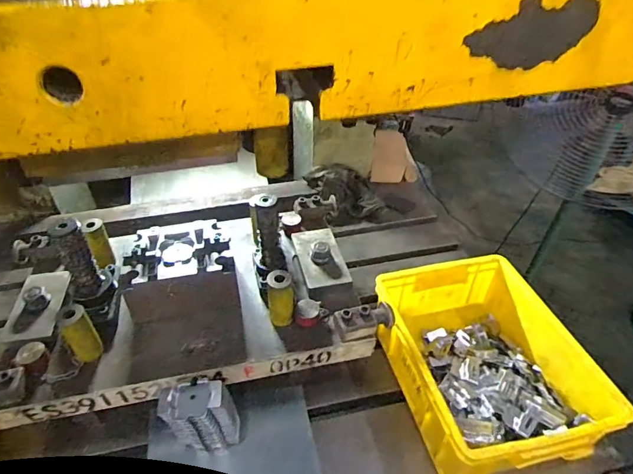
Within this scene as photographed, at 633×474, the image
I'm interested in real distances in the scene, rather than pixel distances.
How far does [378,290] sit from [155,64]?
2.061 ft

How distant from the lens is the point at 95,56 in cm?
24.2

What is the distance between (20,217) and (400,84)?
1.075 meters

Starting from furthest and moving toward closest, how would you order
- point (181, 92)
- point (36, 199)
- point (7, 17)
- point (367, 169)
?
point (367, 169), point (36, 199), point (181, 92), point (7, 17)

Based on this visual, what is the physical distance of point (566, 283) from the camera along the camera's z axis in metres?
2.548

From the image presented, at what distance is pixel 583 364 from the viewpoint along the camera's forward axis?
2.292 feet

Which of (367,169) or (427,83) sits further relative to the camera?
(367,169)

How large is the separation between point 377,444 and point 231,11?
0.674m

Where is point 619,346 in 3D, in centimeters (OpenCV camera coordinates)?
(162.3, 58.7, 240.1)

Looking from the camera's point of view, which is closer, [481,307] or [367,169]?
[481,307]

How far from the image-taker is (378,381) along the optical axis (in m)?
0.786

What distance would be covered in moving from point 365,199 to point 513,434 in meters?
0.657

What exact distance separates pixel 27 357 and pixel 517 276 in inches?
32.93

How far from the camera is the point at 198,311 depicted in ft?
2.379

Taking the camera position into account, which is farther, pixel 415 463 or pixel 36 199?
pixel 36 199

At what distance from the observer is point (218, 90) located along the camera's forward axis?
275 mm

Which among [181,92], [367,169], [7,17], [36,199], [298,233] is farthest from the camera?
[367,169]

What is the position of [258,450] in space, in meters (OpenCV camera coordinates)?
(-0.094, 0.341, 0.679)

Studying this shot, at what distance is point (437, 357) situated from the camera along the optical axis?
0.781 metres

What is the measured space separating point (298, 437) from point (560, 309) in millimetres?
2339

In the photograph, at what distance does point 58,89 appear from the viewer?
0.259 metres

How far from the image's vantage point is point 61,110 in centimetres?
25.4

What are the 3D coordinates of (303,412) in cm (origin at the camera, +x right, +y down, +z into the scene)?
(-2.3, 30.0, 73.0)
